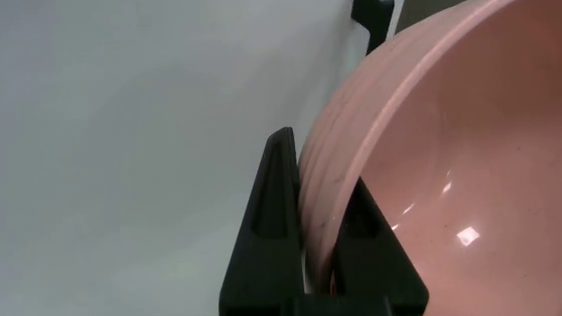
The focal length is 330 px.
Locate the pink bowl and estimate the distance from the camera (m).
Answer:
(462, 186), 0.169 m

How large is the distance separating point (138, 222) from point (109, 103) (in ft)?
0.30

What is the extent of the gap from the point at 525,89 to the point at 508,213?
0.209 ft

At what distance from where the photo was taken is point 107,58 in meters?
0.13

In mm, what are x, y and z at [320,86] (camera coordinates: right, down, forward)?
(26, -47, 218)

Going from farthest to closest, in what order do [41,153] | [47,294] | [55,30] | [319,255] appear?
[47,294] > [41,153] > [55,30] > [319,255]

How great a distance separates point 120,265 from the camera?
22.8cm

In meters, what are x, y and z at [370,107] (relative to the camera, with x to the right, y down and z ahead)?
(0.022, -0.013, 0.084)

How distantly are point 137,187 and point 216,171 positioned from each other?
49mm

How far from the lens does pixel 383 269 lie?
2.83 inches

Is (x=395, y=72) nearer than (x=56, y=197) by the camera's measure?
Yes

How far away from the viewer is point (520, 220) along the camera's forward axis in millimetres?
163

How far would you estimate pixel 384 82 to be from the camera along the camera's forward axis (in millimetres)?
85

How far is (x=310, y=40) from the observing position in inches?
7.36

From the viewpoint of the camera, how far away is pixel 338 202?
3.04 inches

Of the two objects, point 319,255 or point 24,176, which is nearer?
point 319,255

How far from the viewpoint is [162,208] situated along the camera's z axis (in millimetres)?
213

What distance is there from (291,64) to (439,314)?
5.94 inches
